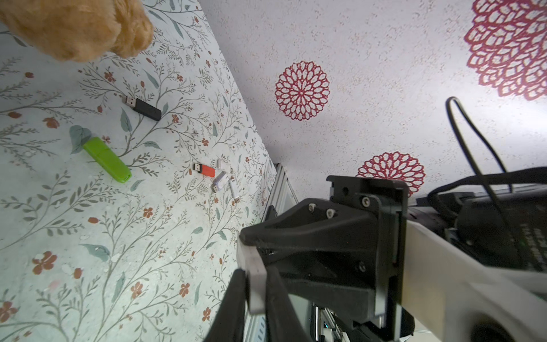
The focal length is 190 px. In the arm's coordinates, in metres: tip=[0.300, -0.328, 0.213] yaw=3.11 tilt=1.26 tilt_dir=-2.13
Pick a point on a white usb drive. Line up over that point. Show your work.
White usb drive: pixel (255, 266)
Spot straight below the gripper: (87, 279)
Error right in the picture ≈ -0.006 m (measured in the arm's xy plane; from this camera angle, the point appears right of the landing spot)
Error up in the picture ≈ 0.005 m
Picture right, in the arm's axes = (cos(yaw), sin(yaw)) = (cos(3.11), sin(3.11)) = (-1.000, 0.032)
Picture up, in the arm's axes = (-sin(yaw), cos(yaw)) = (-0.032, -1.000)
Move = error right × picture right + error up × picture up = -0.006 × (-1.000, 0.032) + 0.005 × (-0.032, -1.000) = (0.006, -0.005) m
Target = tip + move = (0.300, -0.328) + (0.006, -0.005) = (0.306, -0.333) m
Distance to move = √(0.006² + (-0.005)²) = 0.008 m
Already lined up (within 0.02 m)? 0.008 < 0.02, so yes
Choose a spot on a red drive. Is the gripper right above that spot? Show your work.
Red drive: pixel (204, 170)
Spot straight below the gripper: (87, 279)
Error right in the picture ≈ 0.125 m
Error up in the picture ≈ 0.172 m
Picture right, in the arm's axes = (cos(yaw), sin(yaw)) = (cos(3.11), sin(3.11)) = (-1.000, 0.032)
Picture up, in the arm's axes = (-sin(yaw), cos(yaw)) = (-0.032, -1.000)
Move = error right × picture right + error up × picture up = 0.125 × (-1.000, 0.032) + 0.172 × (-0.032, -1.000) = (-0.131, -0.168) m
Target = tip + move = (0.300, -0.328) + (-0.131, -0.168) = (0.169, -0.496) m
Distance to move = √((-0.131)² + (-0.168)²) = 0.213 m
Lined up (within 0.02 m)? 0.213 ≥ 0.02, so no
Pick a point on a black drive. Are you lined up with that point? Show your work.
Black drive: pixel (142, 107)
Spot straight below the gripper: (87, 279)
Error right in the picture ≈ -0.011 m (measured in the arm's xy plane; from this camera angle, the point appears right of the landing spot)
Error up in the picture ≈ 0.203 m
Picture right, in the arm's axes = (cos(yaw), sin(yaw)) = (cos(3.11), sin(3.11)) = (-1.000, 0.032)
Picture up, in the arm's axes = (-sin(yaw), cos(yaw)) = (-0.032, -1.000)
Move = error right × picture right + error up × picture up = -0.011 × (-1.000, 0.032) + 0.203 × (-0.032, -1.000) = (0.005, -0.203) m
Target = tip + move = (0.300, -0.328) + (0.005, -0.203) = (0.305, -0.531) m
Distance to move = √(0.005² + (-0.203)²) = 0.203 m
Lined up (within 0.02 m)? 0.203 ≥ 0.02, so no
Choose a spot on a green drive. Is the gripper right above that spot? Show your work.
Green drive: pixel (106, 159)
Spot straight below the gripper: (87, 279)
Error right in the picture ≈ -0.025 m (measured in the arm's xy plane; from this camera angle, the point appears right of the landing spot)
Error up in the picture ≈ 0.116 m
Picture right, in the arm's axes = (cos(yaw), sin(yaw)) = (cos(3.11), sin(3.11)) = (-1.000, 0.032)
Picture up, in the arm's axes = (-sin(yaw), cos(yaw)) = (-0.032, -1.000)
Move = error right × picture right + error up × picture up = -0.025 × (-1.000, 0.032) + 0.116 × (-0.032, -1.000) = (0.021, -0.117) m
Target = tip + move = (0.300, -0.328) + (0.021, -0.117) = (0.321, -0.445) m
Distance to move = √(0.021² + (-0.117)²) = 0.119 m
Lined up (within 0.02 m)? 0.119 ≥ 0.02, so no
